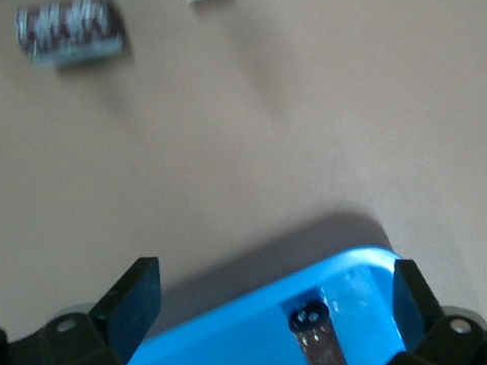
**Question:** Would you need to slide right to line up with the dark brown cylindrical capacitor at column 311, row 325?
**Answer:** yes

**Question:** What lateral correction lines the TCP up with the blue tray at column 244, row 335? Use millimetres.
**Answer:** Should be 31mm to the left.

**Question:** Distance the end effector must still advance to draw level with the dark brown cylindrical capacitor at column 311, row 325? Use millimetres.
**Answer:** 94mm or so.

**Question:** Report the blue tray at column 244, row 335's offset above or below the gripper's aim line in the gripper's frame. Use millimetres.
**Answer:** You'd move 97mm down.

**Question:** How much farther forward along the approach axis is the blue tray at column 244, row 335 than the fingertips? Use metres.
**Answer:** Still 0.115m.

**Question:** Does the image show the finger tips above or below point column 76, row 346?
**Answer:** The finger tips appear above point column 76, row 346 in the image.

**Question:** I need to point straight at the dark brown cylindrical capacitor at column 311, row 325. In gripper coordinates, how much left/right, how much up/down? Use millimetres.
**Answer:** Shift 17mm to the right and 77mm down.

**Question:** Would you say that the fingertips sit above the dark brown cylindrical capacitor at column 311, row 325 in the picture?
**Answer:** Yes.

